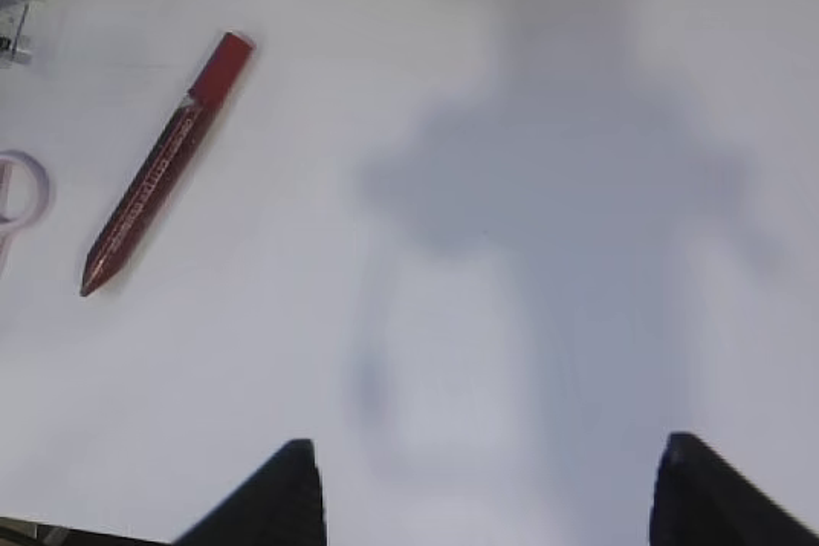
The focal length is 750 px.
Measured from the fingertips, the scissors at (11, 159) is 31.0 cm away.
